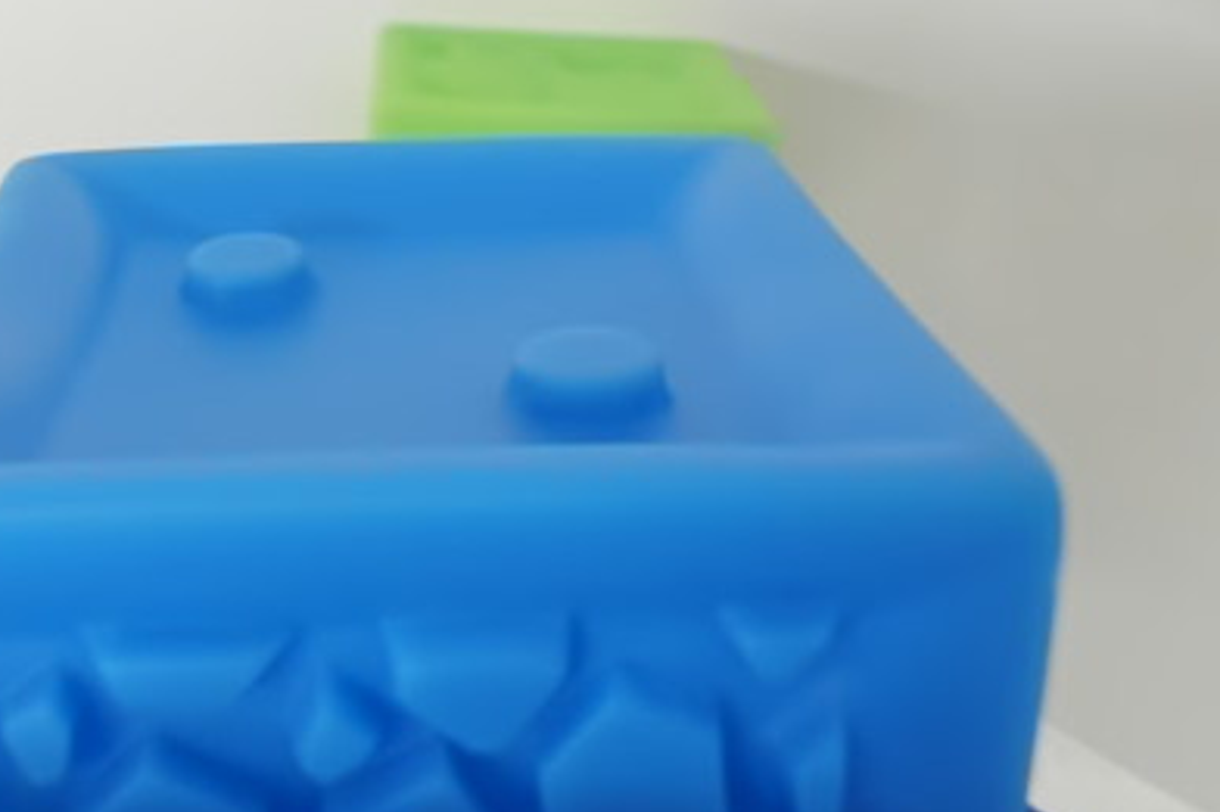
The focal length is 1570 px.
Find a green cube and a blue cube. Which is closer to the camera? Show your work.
Green cube: at (446, 82), depth ~ 22.2 cm
Blue cube: at (350, 533), depth ~ 6.9 cm
Comparison: 6.9 < 22.2
Closer: blue cube
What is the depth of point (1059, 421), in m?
0.27
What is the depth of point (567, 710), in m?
0.07
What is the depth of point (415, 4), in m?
0.25
